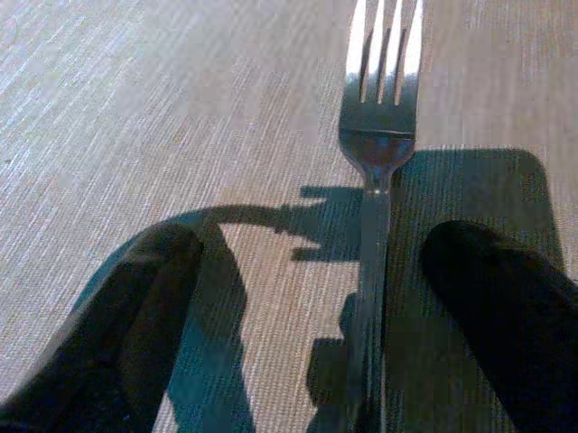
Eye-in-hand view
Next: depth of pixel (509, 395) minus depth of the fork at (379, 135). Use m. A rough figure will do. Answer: -0.04 metres
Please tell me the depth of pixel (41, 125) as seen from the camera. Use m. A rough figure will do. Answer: 0.13 metres
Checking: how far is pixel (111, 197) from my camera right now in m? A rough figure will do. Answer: 0.11 metres
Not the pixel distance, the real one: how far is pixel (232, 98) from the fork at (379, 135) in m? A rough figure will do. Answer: 0.05 metres
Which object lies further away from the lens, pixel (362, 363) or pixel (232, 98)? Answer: pixel (232, 98)
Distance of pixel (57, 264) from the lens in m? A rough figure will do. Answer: 0.10 metres
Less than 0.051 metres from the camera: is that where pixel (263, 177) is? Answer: no
